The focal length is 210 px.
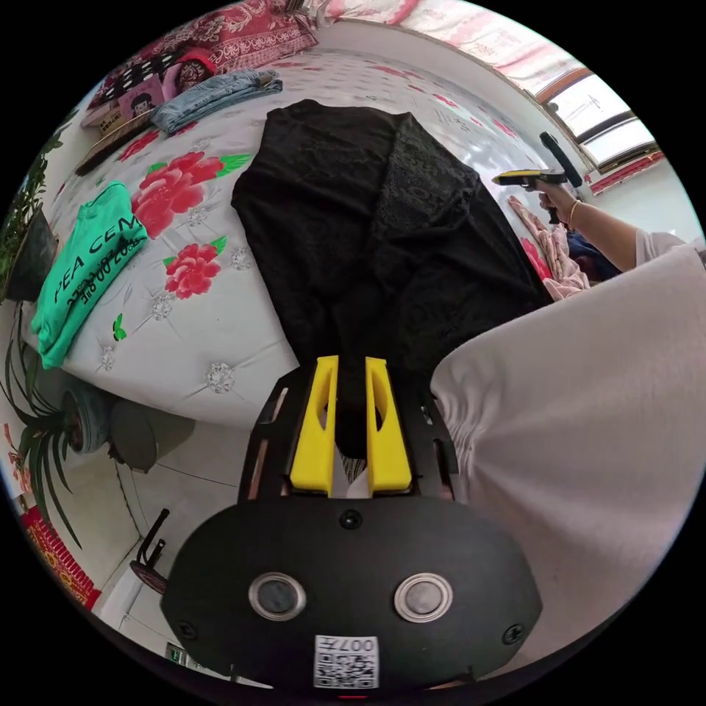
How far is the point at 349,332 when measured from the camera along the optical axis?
9.81 inches

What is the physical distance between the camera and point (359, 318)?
255 millimetres

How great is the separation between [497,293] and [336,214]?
0.313 metres

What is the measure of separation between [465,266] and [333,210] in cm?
23.3

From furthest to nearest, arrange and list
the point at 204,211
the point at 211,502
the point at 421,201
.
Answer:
the point at 211,502 → the point at 421,201 → the point at 204,211

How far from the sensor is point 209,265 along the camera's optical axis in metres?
0.217

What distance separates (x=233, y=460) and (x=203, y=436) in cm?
21.8

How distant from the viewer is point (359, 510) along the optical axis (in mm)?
48

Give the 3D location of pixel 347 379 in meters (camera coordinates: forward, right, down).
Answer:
(0.240, -0.010, 0.024)

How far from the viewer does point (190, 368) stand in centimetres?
20.1

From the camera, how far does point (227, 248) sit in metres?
0.225

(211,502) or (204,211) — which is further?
(211,502)

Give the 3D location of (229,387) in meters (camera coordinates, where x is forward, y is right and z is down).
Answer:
(0.214, -0.149, 0.034)

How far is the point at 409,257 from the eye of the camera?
0.922 feet

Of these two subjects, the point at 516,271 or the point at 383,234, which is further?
the point at 516,271

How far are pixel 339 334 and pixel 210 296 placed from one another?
0.568 feet

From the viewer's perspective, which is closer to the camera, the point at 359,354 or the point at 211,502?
the point at 359,354

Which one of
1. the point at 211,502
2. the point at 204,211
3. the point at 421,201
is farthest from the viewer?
the point at 211,502

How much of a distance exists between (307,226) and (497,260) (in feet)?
1.145

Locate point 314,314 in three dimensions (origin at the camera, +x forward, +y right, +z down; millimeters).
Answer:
(239, -50, -53)

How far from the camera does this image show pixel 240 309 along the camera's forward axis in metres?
0.223

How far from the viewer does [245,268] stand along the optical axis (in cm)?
23.0

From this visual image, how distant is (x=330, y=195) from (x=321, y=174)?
2.04 inches
